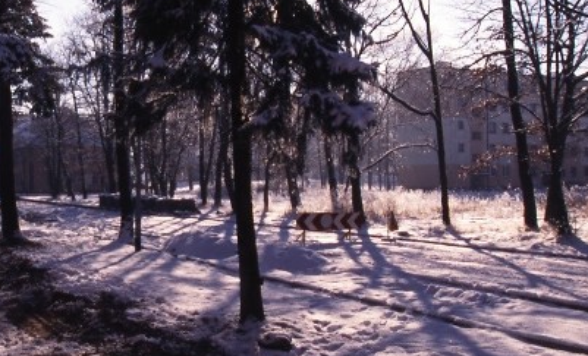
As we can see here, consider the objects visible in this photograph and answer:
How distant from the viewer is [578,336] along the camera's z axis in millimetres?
8537

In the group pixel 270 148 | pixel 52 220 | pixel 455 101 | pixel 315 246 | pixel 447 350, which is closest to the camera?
pixel 447 350

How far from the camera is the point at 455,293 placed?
37.8ft

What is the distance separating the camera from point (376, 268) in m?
14.6

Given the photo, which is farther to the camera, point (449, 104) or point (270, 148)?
point (449, 104)

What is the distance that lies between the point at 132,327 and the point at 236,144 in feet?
9.25

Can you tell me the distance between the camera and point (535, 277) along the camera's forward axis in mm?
13592

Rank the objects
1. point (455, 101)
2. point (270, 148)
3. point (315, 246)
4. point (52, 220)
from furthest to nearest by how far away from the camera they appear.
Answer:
1. point (455, 101)
2. point (52, 220)
3. point (315, 246)
4. point (270, 148)

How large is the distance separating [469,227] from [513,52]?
6762mm

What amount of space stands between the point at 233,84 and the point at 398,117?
48.8 m

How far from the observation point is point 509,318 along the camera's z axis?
966 centimetres

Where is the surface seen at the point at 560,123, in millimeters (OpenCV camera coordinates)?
(8193, -1670, 23334)

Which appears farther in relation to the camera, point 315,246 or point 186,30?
point 315,246

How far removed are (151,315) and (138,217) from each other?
824 centimetres

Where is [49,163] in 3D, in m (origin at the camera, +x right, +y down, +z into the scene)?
(-22.48, -1.36, 65.31)

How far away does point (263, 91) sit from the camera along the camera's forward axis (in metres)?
9.49

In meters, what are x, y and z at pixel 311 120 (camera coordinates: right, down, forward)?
(0.21, -0.73, 9.37)

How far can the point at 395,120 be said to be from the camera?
61876mm

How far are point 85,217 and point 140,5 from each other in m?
22.4

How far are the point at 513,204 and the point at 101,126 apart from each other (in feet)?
83.6

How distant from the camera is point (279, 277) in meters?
13.3

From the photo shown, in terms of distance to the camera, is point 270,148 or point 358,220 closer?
point 270,148

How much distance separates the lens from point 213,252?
1802cm
